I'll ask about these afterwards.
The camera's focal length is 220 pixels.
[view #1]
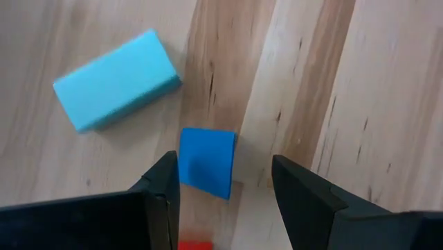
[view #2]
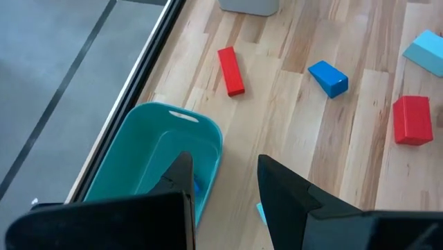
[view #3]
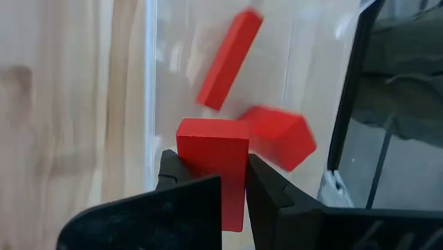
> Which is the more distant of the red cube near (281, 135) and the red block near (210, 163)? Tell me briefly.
The red cube sits farther back.
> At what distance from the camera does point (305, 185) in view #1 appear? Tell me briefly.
Somewhere near 7.1 cm.
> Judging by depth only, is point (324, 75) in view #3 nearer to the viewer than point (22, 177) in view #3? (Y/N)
N
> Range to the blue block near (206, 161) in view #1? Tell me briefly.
Looks like 11.0 cm.
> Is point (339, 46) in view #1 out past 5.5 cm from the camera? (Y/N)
Y
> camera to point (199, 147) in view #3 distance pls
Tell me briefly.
9.2 cm from the camera.
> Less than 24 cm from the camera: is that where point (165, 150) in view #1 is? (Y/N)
Y
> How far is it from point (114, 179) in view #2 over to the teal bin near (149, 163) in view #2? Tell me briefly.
It comes to 6.1 cm.
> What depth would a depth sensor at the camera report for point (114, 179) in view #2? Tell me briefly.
Maybe 32.1 cm.
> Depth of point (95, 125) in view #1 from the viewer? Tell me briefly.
That's 11.9 cm.
